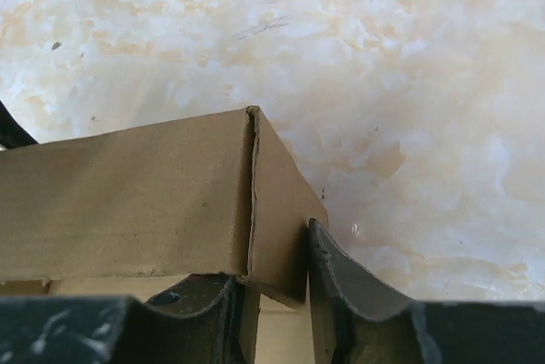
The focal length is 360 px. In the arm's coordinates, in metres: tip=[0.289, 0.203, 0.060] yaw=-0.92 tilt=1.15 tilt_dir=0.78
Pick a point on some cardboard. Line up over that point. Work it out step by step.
Cardboard: at (206, 194)
Where the gripper would land: (286, 230)
Offset right in the image ≈ -0.008 m
Offset up in the image ≈ 0.004 m
Image right, in the arm's axes = (cos(yaw), sin(yaw)) = (cos(-0.92), sin(-0.92)) = (0.606, -0.796)
Image up, in the arm's axes = (-sin(yaw), cos(yaw)) = (0.796, 0.606)
Move = offset right · image right + offset up · image up = -0.008 · (0.606, -0.796) + 0.004 · (0.796, 0.606) = (-0.002, 0.009) m
New position = tip + move = (0.289, 0.203) + (-0.002, 0.009) = (0.287, 0.212) m
Length of the move = √((-0.002)² + 0.009²) = 0.009 m
Lined up already (within 0.02 m)? 0.009 < 0.02, so yes
